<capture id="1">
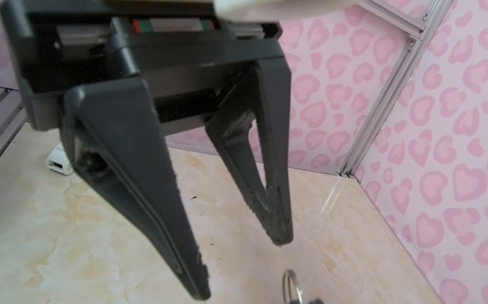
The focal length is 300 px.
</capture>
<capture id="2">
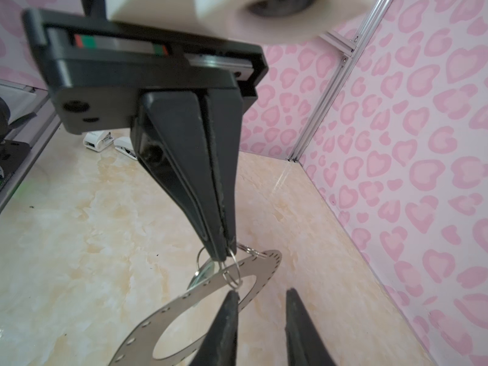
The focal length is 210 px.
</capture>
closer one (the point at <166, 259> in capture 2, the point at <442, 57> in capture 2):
the point at <166, 259> in capture 2
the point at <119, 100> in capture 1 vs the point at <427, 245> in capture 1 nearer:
the point at <119, 100> in capture 1
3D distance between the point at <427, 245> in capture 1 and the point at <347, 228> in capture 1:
18.3 centimeters
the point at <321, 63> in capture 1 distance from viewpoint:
68.4 centimeters
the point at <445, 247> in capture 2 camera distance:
40.5 centimeters
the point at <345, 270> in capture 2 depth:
47.3 centimeters
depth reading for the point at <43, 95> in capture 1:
12.7 centimeters
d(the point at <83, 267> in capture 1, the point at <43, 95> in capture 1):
32.0 centimeters
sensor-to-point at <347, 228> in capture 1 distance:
59.7 centimeters
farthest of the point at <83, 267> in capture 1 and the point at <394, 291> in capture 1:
the point at <394, 291> in capture 1
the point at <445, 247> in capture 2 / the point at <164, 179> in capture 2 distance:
57.3 centimeters
